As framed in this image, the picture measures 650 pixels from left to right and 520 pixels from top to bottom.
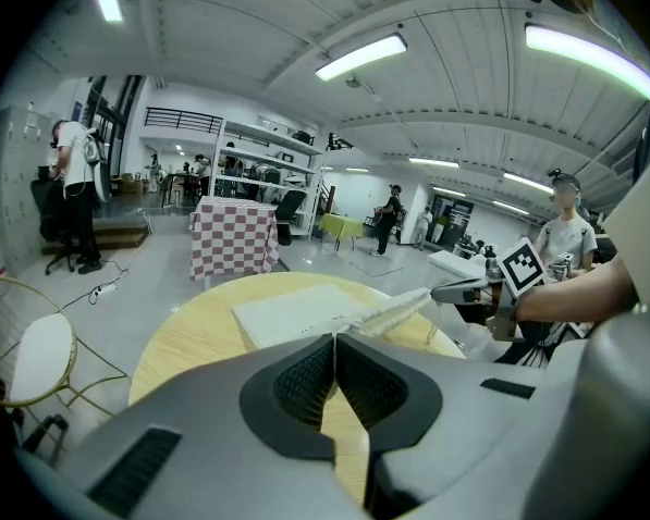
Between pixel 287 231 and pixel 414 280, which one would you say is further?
pixel 414 280

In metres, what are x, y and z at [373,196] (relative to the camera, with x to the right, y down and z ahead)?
(1.677, -2.197, 5.284)

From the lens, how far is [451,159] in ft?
10.533

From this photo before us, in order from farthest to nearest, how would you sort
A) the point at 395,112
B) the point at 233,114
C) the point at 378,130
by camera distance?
the point at 233,114 > the point at 378,130 > the point at 395,112

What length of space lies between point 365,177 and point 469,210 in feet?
13.124

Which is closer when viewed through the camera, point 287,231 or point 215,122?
point 287,231

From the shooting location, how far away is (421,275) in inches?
118.19

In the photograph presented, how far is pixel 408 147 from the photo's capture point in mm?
3521

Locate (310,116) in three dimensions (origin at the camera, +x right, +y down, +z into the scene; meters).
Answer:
(-0.344, -3.179, 2.942)

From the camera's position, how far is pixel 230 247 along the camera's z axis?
1270 mm

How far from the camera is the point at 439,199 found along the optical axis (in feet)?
16.414

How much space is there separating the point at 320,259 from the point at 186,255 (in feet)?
6.345

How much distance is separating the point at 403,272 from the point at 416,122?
279.6 centimetres

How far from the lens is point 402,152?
13.109 feet

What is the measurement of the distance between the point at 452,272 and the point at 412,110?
121.53 inches

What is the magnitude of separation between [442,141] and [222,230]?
4.373 meters

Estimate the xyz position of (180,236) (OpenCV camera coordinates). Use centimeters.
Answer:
(-235.9, -36.5, 218.4)

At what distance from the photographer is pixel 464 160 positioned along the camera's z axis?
2.951 m

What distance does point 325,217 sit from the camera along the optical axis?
3424 millimetres

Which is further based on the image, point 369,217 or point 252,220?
point 369,217

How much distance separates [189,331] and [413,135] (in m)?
4.496

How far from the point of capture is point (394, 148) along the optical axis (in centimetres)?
387.7

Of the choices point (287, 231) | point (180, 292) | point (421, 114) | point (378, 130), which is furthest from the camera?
point (378, 130)
